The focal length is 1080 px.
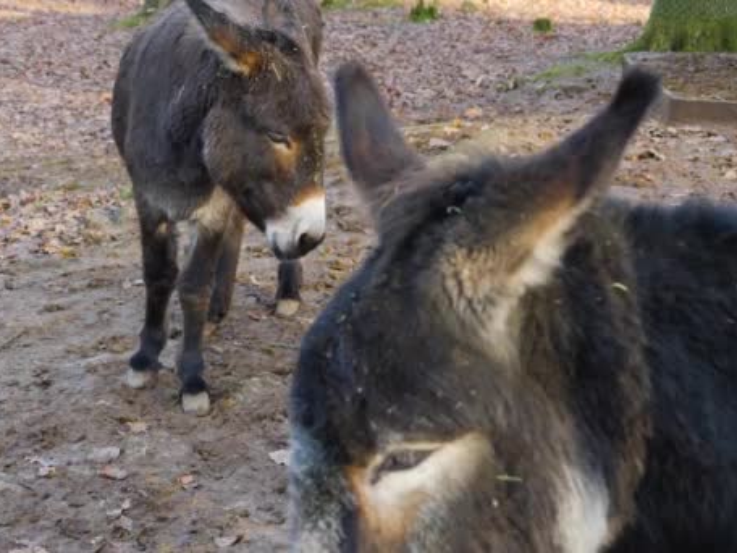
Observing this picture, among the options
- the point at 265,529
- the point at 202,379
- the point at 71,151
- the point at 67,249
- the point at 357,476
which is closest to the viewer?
the point at 357,476

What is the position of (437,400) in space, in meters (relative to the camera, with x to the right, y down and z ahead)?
(0.14, 0.25, 2.18)

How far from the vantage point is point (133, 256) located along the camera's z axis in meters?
8.01

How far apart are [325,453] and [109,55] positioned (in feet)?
54.3

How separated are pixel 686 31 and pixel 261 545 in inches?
370

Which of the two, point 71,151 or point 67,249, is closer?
point 67,249

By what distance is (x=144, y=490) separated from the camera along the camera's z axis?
5.14 meters

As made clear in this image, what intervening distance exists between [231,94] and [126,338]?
2015mm

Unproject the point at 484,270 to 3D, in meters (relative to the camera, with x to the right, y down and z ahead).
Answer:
(0.23, -0.01, 2.19)

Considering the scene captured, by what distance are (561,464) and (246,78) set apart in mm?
3430

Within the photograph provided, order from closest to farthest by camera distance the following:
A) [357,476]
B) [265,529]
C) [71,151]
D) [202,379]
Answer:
[357,476] → [265,529] → [202,379] → [71,151]

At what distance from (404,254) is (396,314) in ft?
0.44

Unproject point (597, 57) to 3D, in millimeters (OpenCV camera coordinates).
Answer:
(2694, -2580, 12776)

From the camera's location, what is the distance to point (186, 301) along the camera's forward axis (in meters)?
5.89

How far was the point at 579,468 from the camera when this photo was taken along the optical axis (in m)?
2.31

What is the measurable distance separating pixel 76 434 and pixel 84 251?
2878 mm

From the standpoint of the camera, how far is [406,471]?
2197 millimetres

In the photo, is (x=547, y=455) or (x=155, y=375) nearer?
(x=547, y=455)

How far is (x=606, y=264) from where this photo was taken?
239 cm

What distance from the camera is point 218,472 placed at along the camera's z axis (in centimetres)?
525

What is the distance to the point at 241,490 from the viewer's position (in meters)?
5.07

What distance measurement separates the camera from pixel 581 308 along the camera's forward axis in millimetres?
2322
